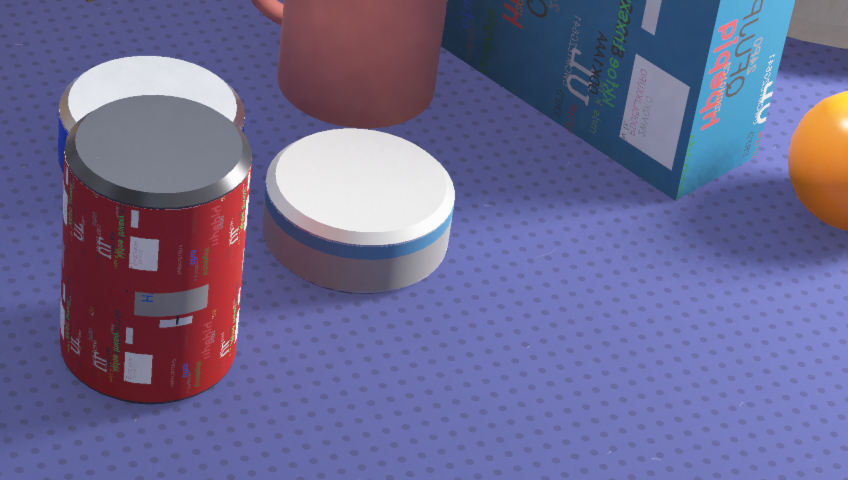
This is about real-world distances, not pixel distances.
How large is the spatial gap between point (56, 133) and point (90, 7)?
4.37 inches

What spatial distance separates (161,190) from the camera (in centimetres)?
91.5

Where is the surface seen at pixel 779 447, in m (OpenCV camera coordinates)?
(0.150, 0.088, 1.005)

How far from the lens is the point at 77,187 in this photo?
3.036ft

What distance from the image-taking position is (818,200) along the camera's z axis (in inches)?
43.56

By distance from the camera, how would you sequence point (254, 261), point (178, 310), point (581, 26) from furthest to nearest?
1. point (581, 26)
2. point (254, 261)
3. point (178, 310)

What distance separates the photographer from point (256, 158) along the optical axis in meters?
1.124

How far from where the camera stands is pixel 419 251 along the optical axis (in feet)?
3.431

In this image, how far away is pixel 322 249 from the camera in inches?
40.79

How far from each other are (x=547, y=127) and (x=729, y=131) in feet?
0.303

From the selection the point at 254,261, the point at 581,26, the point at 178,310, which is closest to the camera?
the point at 178,310

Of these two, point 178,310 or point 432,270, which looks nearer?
point 178,310

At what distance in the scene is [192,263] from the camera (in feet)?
3.070

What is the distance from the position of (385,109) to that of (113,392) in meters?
0.241

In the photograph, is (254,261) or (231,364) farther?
(254,261)

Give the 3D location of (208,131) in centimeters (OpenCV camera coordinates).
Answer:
(-8.6, -4.3, 94.9)

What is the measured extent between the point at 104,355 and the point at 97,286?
34 mm

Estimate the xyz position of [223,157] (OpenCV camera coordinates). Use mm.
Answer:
(-79, -33, 937)

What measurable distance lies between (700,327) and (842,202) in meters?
0.097

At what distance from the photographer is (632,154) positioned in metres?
1.143

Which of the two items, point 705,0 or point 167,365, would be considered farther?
point 705,0

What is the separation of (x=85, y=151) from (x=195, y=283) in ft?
0.223

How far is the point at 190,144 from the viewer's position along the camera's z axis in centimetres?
94.1
